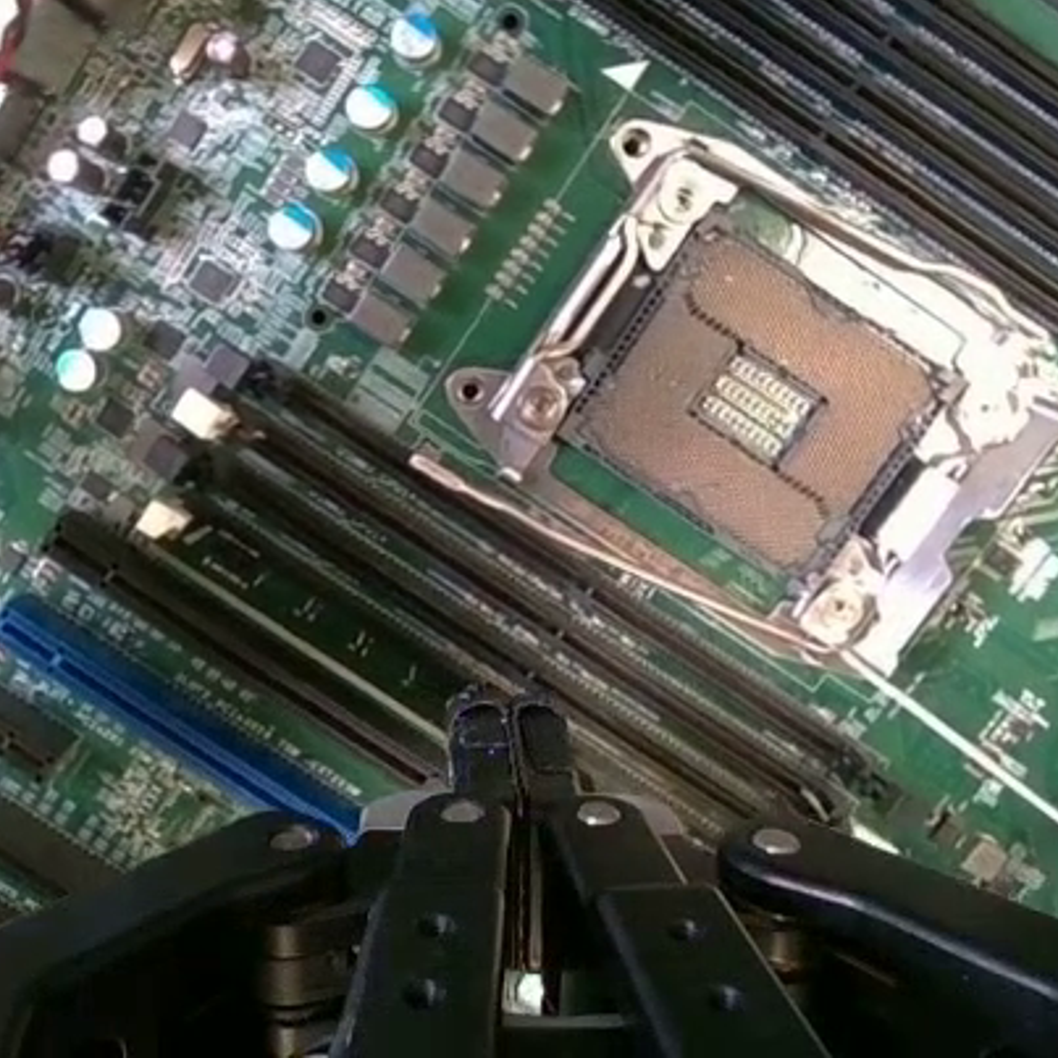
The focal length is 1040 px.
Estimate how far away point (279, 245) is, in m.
0.200
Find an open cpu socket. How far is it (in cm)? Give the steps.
Pixel: (749, 392)
Edge pixels: (573, 288), (987, 516)
Apparent size = sqrt((987 - 573)**2 + (516 - 288)**2) = 473 px
Actual size ~ 8.6 cm
Depth = focal length * actual size / apparent size = 1040 * 8.6 / 473 = 18.9 cm
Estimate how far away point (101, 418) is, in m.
0.205
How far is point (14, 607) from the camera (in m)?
0.201
